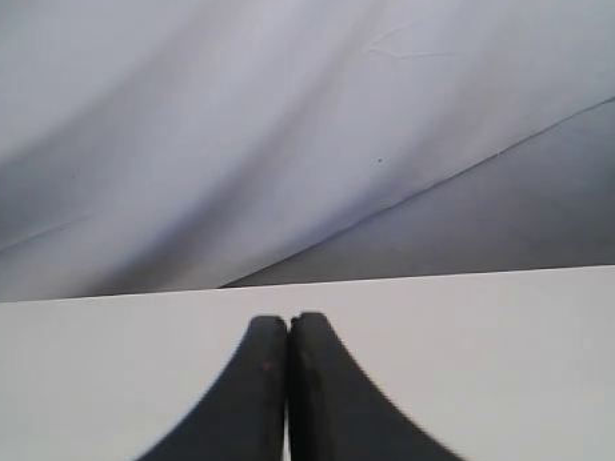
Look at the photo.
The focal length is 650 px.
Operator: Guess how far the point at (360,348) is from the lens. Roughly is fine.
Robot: It's about 0.58 metres away.
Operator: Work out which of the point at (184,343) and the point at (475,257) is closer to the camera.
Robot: The nearer one is the point at (184,343).
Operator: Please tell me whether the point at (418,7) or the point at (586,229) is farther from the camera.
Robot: My answer is the point at (586,229).
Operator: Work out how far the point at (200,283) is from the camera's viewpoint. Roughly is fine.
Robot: The depth is 1.00 metres.
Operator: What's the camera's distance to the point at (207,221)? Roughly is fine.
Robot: The camera is 0.97 metres from the point at (207,221).
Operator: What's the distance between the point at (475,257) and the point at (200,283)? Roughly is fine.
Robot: About 0.43 metres, straight-line.
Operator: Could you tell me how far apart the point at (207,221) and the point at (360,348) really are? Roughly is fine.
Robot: Straight line: 0.45 metres.
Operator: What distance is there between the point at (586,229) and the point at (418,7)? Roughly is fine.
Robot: I get 0.44 metres.
